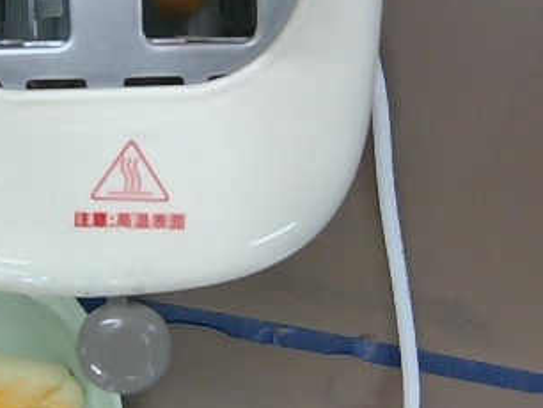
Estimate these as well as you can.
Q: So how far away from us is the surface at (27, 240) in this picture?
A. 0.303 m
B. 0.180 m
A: B. 0.180 m
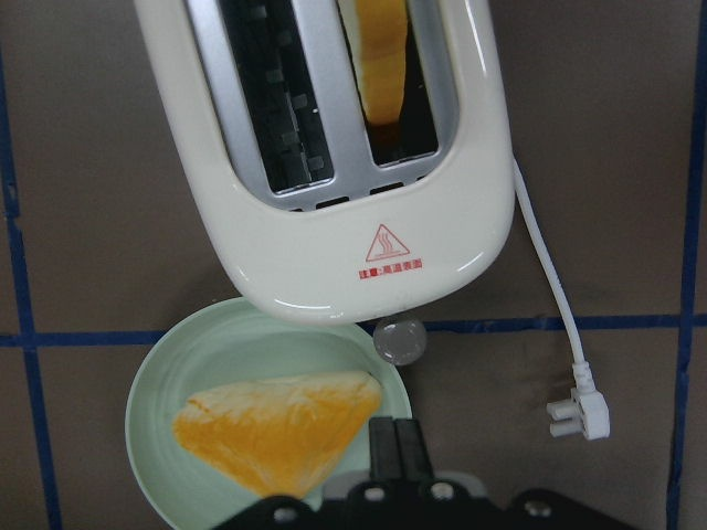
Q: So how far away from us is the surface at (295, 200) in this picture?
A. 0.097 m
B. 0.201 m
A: B. 0.201 m
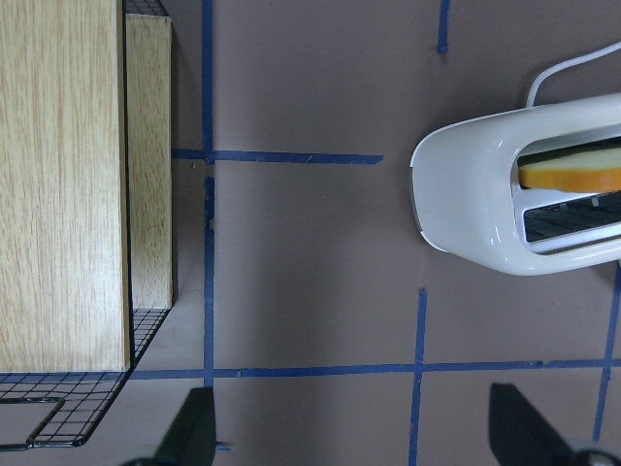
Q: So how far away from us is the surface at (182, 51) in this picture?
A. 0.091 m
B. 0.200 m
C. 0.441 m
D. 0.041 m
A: C. 0.441 m
